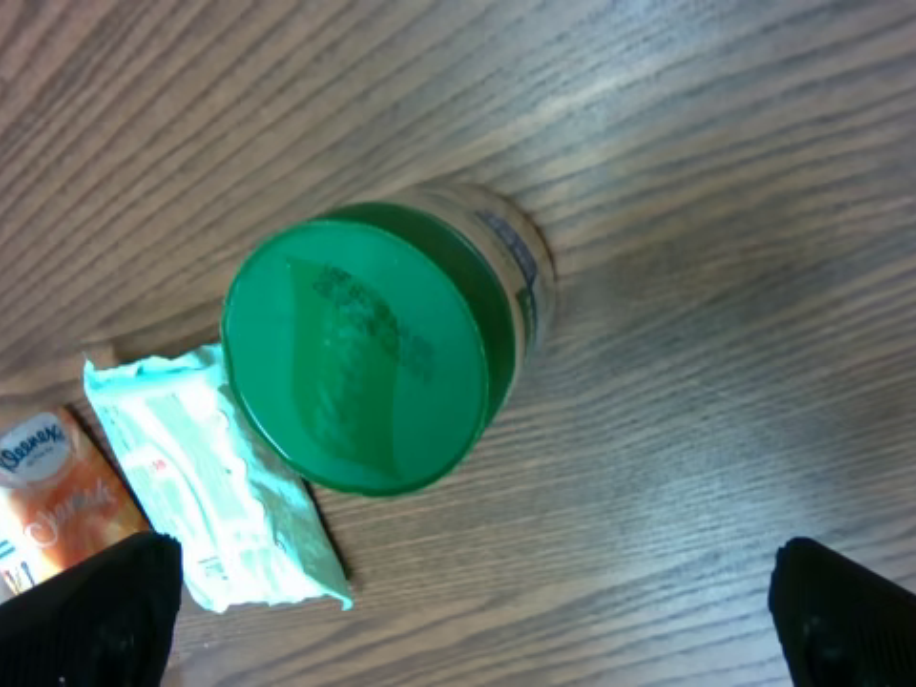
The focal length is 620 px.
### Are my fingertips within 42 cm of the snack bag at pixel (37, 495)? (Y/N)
Y.

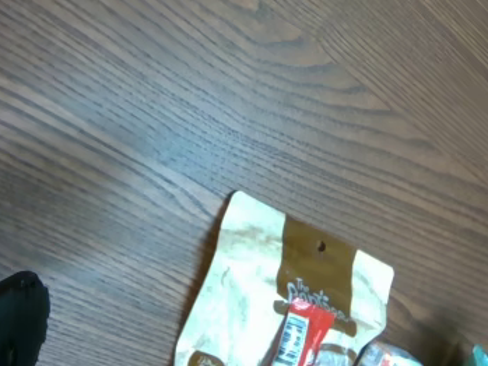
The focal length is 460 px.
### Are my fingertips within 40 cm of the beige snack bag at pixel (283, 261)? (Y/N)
Y.

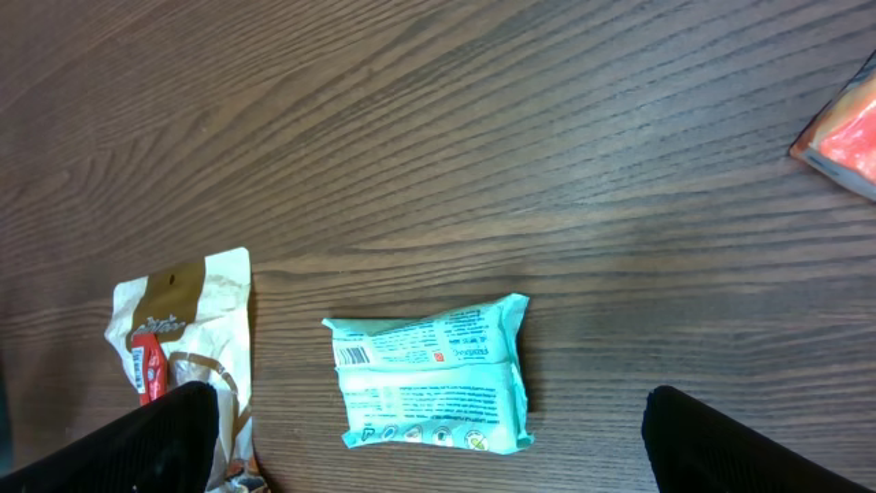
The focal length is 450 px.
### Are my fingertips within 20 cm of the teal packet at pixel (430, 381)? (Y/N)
Y.

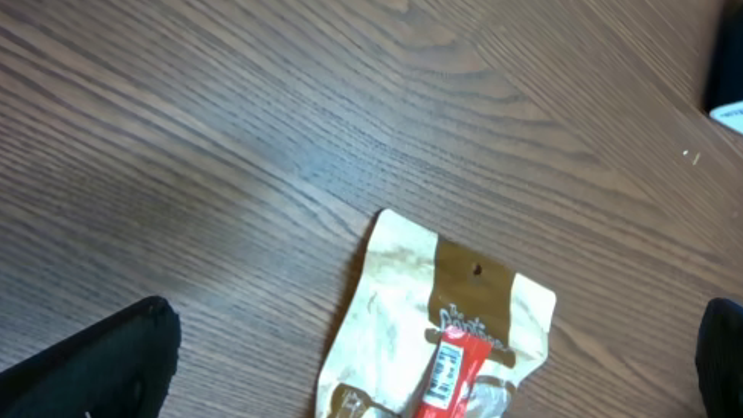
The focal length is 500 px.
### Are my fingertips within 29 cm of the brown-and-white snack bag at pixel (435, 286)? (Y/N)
Y.

